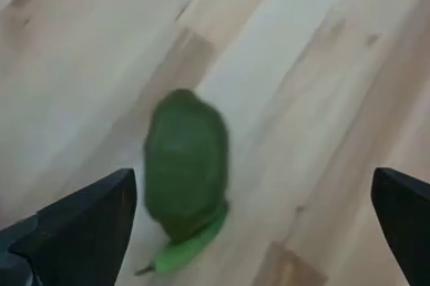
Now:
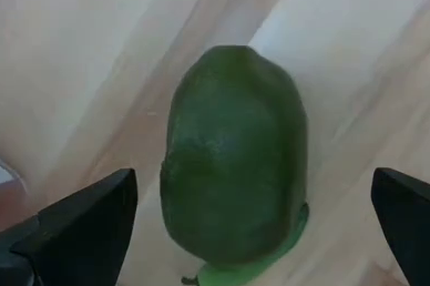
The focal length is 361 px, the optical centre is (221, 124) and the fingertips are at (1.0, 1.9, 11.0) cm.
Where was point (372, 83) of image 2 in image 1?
[258, 128]
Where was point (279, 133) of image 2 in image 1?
[216, 142]
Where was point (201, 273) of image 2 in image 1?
[158, 256]
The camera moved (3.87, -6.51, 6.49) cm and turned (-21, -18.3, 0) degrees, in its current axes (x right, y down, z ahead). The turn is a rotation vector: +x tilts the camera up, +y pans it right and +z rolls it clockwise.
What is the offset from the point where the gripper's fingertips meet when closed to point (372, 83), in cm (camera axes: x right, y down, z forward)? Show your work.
In image 1: (258, 128)
Lens distortion: small
With the camera's turn undone = (258, 128) rotated by (21, 18.3, 0) degrees = (392, -18)
Shift in y = -18 - 83 = -101 px
Pixels from centre = -18 - 124 = -142 px
Depth = (focal length * move down - pixels from centre * move ahead) / shift = (361 * (-6.51) - (-142) * 6.49) / (-101) = (-2350.11 - (-921.58)) / (-101) = -1428.53 / (-101) = 14.1 cm
Right of the camera = (x - centre x) * depth / focal length = (372 - 221) * 14.1 / 361 = 5.9 cm
Down from the camera = (y - centre y) * depth / focal length = (83 - 124) * 14.1 / 361 = -1.6 cm
From the fingertips = (right, down, depth) - fingertips = (5.9, -1.6, 14.1) - (1.0, 1.9, 11.0) = (4.9, -3.5, 3.1) cm
Between the fingers? no
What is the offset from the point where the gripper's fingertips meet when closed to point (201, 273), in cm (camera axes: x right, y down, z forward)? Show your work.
In image 1: (158, 256)
Lens distortion: small
With the camera's turn undone = (158, 256) rotated by (21, 18.3, 0) degrees = (276, 117)
Shift in y = 117 - 273 = -156 px
Pixels from centre = 117 - 124 = -7 px
Depth = (focal length * move down - pixels from centre * move ahead) / shift = (361 * (-6.51) - (-7) * 6.49) / (-156) = (-2350.11 - (-45.43)) / (-156) = -2304.68 / (-156) = 14.8 cm
Right of the camera = (x - centre x) * depth / focal length = (201 - 221) * 14.8 / 361 = -0.8 cm
Down from the camera = (y - centre y) * depth / focal length = (273 - 124) * 14.8 / 361 = 6.1 cm
From the fingertips = (right, down, depth) - fingertips = (-0.8, 6.1, 14.8) - (1.0, 1.9, 11.0) = (-1.8, 4.2, 3.8) cm
Between the fingers? no
